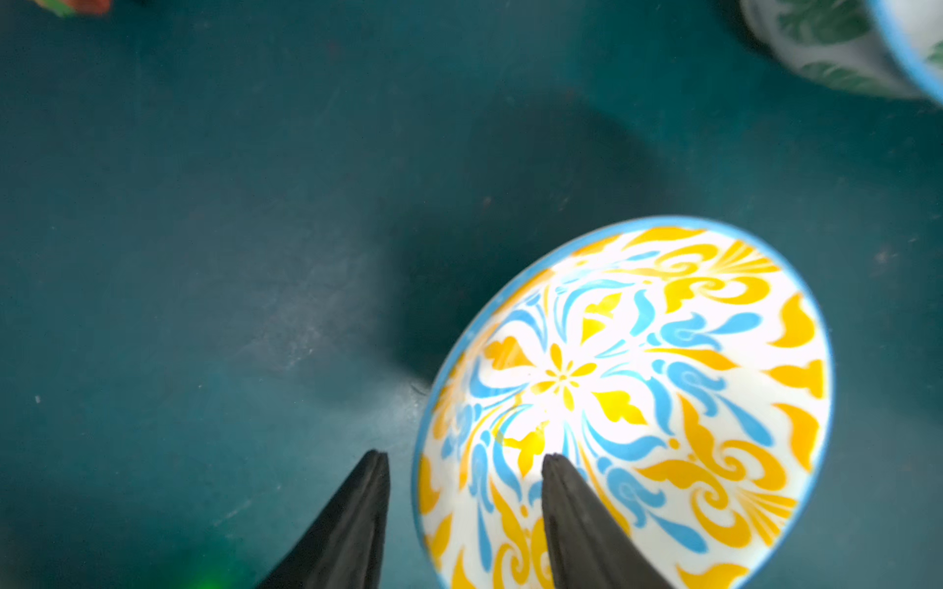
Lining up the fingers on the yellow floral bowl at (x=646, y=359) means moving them 7 centimetres right and 1 centimetre up.
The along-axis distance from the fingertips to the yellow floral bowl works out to 4 centimetres.
